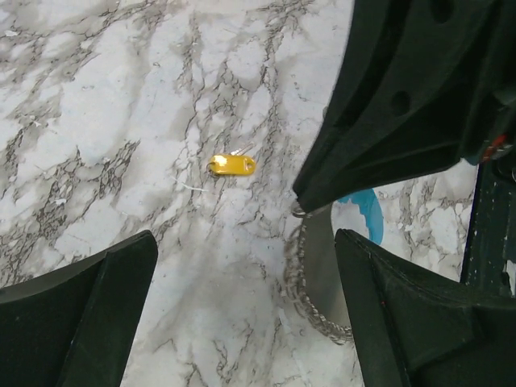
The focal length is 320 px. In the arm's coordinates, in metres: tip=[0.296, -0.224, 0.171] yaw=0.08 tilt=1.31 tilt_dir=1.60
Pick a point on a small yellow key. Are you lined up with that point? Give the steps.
Small yellow key: pixel (222, 164)
Where the gripper would land if it went straight down: (218, 287)
Offset right in the picture ≈ -0.002 m
Offset up in the picture ≈ 0.122 m
Picture right, in the arm's axes = (cos(yaw), sin(yaw)) = (cos(0.08), sin(0.08)) = (0.997, 0.080)
Picture up, in the arm's axes = (-sin(yaw), cos(yaw)) = (-0.080, 0.997)
Move = offset right · picture right + offset up · picture up = -0.002 · (0.997, 0.080) + 0.122 · (-0.080, 0.997) = (-0.012, 0.121) m
Goal = tip + move = (0.296, -0.224) + (-0.012, 0.121) = (0.284, -0.103) m
Length of the move = √((-0.012)² + 0.121²) = 0.122 m
Lined up (within 0.02 m)? 0.122 ≥ 0.02, so no
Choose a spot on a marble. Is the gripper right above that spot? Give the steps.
Marble: pixel (124, 92)
Where the gripper would land if it went straight down: (218, 287)
Offset right in the picture ≈ -0.111 m
Offset up in the picture ≈ 0.201 m
Picture right, in the arm's axes = (cos(yaw), sin(yaw)) = (cos(0.08), sin(0.08)) = (0.997, 0.080)
Picture up, in the arm's axes = (-sin(yaw), cos(yaw)) = (-0.080, 0.997)
Move = offset right · picture right + offset up · picture up = -0.111 · (0.997, 0.080) + 0.201 · (-0.080, 0.997) = (-0.127, 0.192) m
Goal = tip + move = (0.296, -0.224) + (-0.127, 0.192) = (0.169, -0.032) m
Length of the move = √((-0.127)² + 0.192²) = 0.230 m
Lined up (within 0.02 m)? 0.230 ≥ 0.02, so no
